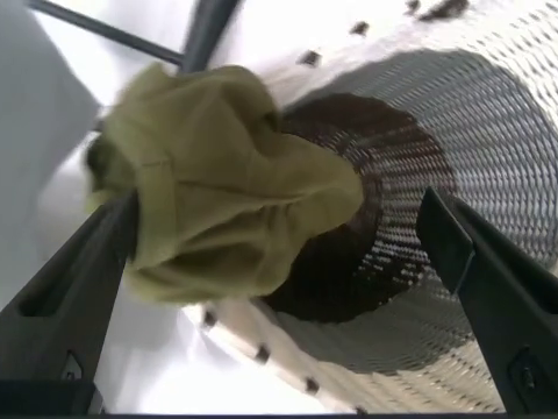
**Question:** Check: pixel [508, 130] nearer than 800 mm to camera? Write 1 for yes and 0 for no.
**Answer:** 1

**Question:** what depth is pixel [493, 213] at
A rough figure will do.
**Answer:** 55 cm.

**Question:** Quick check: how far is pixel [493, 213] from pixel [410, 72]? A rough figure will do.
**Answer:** 25 cm.

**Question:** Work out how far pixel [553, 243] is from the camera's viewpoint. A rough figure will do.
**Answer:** 48 cm.

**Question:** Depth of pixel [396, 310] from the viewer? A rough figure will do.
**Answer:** 54 cm.

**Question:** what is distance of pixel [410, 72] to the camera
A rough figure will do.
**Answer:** 43 cm.

